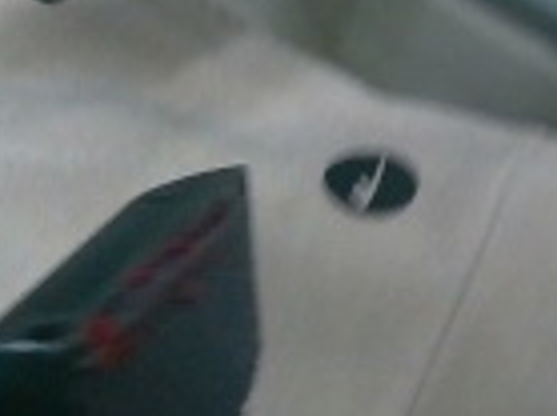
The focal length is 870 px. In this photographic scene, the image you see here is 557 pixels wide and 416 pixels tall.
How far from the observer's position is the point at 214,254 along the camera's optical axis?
0.084 metres

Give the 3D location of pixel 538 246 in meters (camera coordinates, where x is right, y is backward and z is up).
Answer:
(0.044, -0.143, -0.007)

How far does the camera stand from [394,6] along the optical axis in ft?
0.641

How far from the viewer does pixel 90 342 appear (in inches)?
2.66

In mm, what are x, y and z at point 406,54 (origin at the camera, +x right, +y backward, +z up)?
(30, -206, 37)

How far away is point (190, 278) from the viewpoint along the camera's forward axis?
3.17 inches

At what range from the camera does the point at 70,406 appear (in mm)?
67

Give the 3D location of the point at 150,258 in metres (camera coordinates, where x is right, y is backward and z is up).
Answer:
(-0.010, -0.078, -0.004)

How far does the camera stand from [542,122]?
17.9 centimetres

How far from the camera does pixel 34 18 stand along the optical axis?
0.640 feet

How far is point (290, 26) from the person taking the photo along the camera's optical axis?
241mm

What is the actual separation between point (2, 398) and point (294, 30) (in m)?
0.184

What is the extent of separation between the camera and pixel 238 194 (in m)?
0.092
